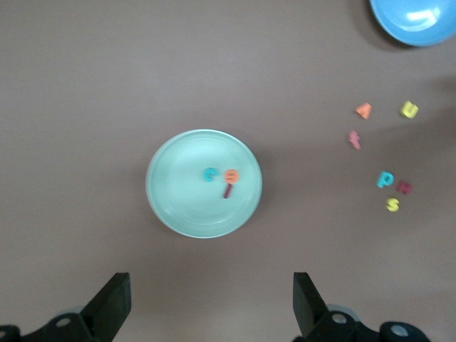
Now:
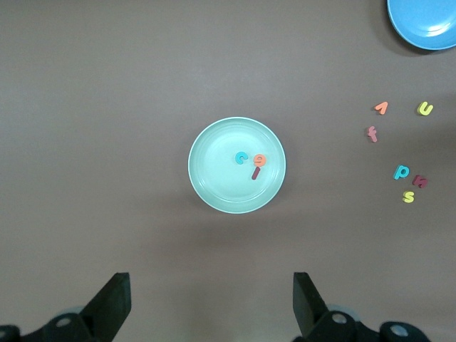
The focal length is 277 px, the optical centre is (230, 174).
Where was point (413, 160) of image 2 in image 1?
[397, 166]
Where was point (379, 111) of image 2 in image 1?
[361, 114]
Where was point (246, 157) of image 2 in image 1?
[215, 173]
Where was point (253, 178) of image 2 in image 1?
[225, 196]
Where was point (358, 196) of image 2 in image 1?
[341, 207]
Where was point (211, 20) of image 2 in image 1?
[163, 11]
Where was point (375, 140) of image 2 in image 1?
[357, 146]
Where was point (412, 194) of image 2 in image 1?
[396, 201]
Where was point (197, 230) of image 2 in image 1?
[165, 258]
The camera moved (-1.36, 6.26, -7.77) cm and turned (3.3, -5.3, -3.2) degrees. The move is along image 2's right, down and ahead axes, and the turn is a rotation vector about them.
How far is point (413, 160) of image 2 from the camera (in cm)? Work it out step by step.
In image 1: (397, 166)
Lens distortion: small
Corrected for the turn = (397, 166) rotated by (-3.3, 5.3, 3.2) degrees = (434, 193)
Disparity in y = 193 - 160 = 33 px
Pixels from centre = 193 - 174 = 19 px
Depth = (focal length * move down - pixels from centre * move ahead) / disparity = (277 * 6.26 - 19 * (-7.77)) / 33 = (1734.02 - (-147.63)) / 33 = 1881.65 / 33 = 57.0 cm
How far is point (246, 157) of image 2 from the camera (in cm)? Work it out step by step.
In image 1: (215, 173)
Lens distortion: small
Corrected for the turn = (215, 173) rotated by (-3.3, 5.3, 3.2) degrees = (240, 189)
Disparity in y = 189 - 157 = 32 px
Pixels from centre = 189 - 174 = 15 px
Depth = (focal length * move down - pixels from centre * move ahead) / disparity = (277 * 6.26 - 15 * (-7.77)) / 32 = (1734.02 - (-116.55)) / 32 = 1850.57 / 32 = 57.8 cm
